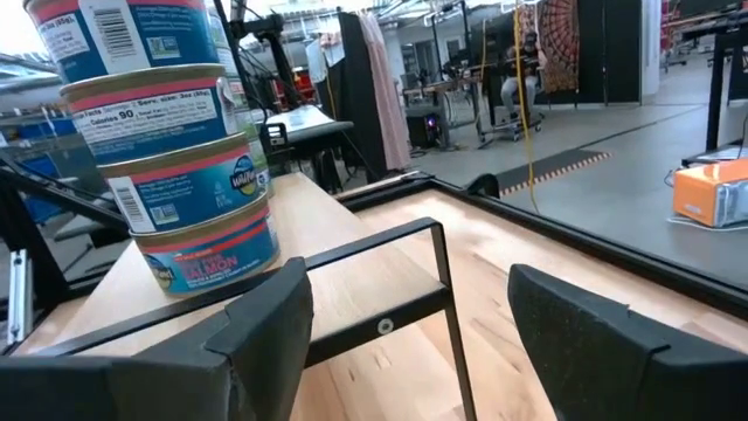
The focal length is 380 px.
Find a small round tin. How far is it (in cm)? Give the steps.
Pixel: (201, 256)
Endpoints: (201, 223), (219, 284)
Apparent size = √((219 − 201)² + (284 − 223)²) = 64 px
Physical size ≈ 3.8 cm
Depth = focal length × physical size ÷ apparent size = 380 × 3.8 ÷ 64 = 22.6 cm
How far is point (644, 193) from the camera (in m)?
2.58
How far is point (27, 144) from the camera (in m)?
4.88
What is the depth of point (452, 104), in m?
5.86
